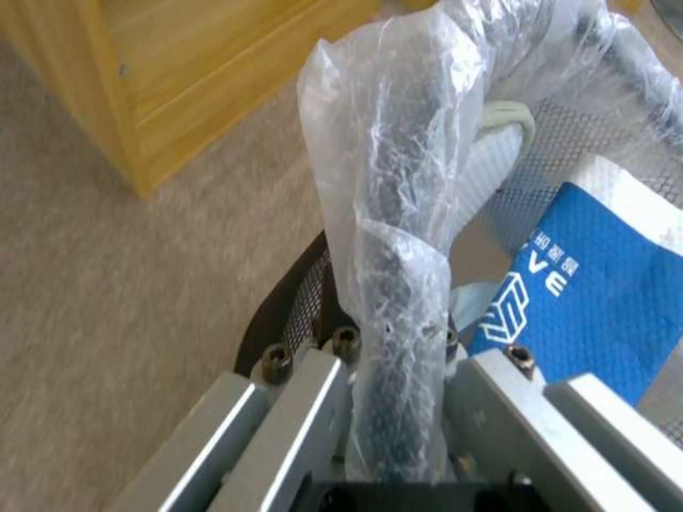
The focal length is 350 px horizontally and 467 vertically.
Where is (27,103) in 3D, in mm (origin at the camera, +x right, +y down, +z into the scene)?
(-450, -166, 492)

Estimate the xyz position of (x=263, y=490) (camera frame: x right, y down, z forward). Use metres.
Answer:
(-0.014, 0.031, 0.062)

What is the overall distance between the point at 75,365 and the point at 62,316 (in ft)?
0.162

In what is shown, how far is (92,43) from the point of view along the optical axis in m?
0.333

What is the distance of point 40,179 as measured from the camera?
0.453 metres

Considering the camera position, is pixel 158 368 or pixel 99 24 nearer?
pixel 99 24

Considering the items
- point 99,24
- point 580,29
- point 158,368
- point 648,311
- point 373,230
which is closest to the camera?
point 373,230

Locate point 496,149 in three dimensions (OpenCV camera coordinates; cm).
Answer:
(6.6, -3.5, 14.7)

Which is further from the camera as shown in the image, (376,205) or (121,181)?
(121,181)

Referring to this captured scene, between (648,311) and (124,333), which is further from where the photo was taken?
(124,333)

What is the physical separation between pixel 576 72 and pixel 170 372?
0.419 metres

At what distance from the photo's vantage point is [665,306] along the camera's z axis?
6.30 inches

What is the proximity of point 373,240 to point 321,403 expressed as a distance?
3.6 cm

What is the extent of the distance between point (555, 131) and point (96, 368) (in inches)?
17.80

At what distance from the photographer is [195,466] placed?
69 millimetres

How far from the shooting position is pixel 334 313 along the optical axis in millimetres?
119

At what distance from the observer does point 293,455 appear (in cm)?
6.9

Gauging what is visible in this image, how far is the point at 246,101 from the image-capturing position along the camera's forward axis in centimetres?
55.3

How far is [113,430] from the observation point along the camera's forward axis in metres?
0.360

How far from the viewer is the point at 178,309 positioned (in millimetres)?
428

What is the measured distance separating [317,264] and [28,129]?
0.558 metres

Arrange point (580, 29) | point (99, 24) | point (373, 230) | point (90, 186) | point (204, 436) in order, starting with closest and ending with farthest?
point (204, 436) → point (373, 230) → point (580, 29) → point (99, 24) → point (90, 186)

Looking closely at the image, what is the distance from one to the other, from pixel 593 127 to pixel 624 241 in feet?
0.154
